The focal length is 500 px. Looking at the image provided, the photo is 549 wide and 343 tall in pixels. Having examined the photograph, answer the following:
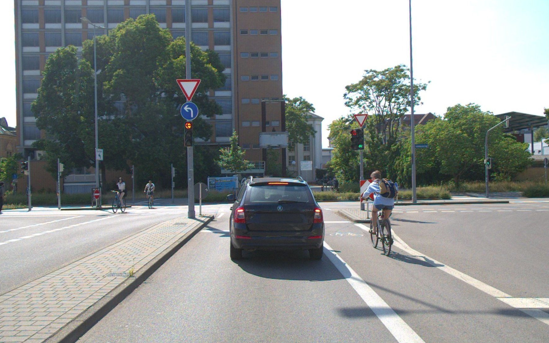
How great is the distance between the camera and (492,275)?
25.8ft

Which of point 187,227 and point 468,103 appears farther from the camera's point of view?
point 468,103

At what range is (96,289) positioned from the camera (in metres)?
6.21

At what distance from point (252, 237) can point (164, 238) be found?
11.7ft

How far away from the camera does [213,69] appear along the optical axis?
5961 centimetres

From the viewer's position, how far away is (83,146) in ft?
181

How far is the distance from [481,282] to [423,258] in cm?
219

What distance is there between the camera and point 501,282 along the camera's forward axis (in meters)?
7.32

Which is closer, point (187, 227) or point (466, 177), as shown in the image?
point (187, 227)

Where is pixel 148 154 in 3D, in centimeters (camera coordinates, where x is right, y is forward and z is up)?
(-1356, 5408, 180)

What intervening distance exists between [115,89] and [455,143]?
34.4 meters

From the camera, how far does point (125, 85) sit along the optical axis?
5248 centimetres

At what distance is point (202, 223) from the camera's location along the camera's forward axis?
50.0ft

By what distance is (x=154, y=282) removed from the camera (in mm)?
7238

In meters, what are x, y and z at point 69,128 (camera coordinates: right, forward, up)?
(-21.76, 53.03, 4.36)

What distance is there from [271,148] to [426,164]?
24.6 meters

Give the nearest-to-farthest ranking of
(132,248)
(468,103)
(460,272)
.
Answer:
(460,272) → (132,248) → (468,103)

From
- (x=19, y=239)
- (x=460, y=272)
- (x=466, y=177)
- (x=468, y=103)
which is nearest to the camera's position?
(x=460, y=272)

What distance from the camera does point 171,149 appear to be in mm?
55872

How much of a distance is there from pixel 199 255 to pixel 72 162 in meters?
51.2

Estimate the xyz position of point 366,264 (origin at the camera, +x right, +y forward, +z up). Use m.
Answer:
(1.63, 8.86, -1.57)

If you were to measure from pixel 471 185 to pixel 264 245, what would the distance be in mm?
47118

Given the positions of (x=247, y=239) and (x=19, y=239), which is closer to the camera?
(x=247, y=239)
